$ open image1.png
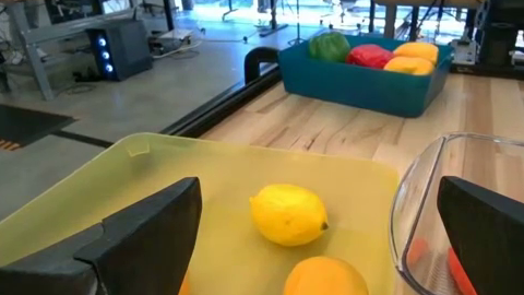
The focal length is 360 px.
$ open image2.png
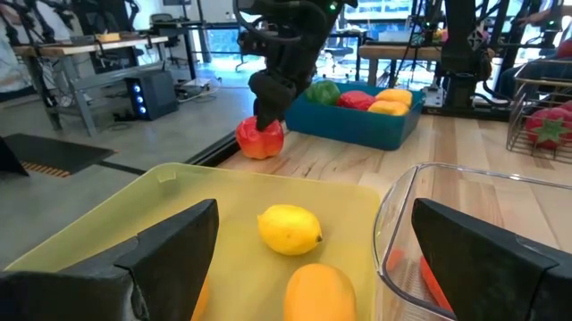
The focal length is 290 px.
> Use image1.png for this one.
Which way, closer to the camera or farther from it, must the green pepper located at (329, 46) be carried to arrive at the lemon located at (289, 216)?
closer
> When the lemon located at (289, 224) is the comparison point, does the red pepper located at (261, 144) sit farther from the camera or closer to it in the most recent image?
farther
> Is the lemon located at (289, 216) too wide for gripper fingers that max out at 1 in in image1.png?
yes
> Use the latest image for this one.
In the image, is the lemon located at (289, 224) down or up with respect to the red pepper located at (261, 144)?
down
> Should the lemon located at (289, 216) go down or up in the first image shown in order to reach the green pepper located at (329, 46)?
up
